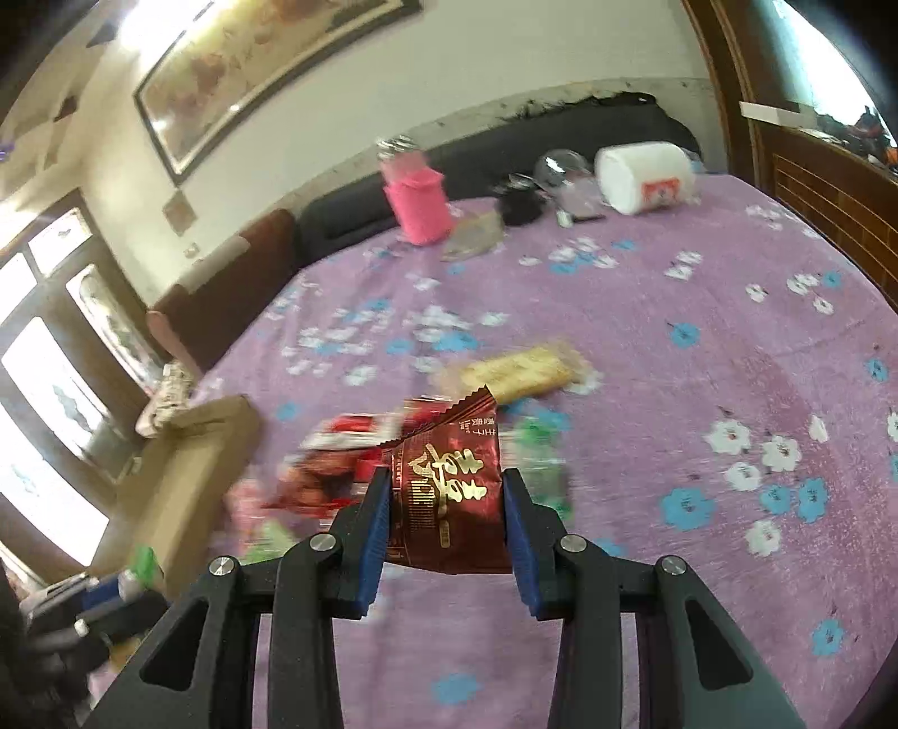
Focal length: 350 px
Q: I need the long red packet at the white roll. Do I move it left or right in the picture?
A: right
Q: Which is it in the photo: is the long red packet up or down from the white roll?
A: down
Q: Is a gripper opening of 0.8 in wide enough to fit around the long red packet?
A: No.
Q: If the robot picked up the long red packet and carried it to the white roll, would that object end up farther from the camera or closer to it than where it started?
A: farther
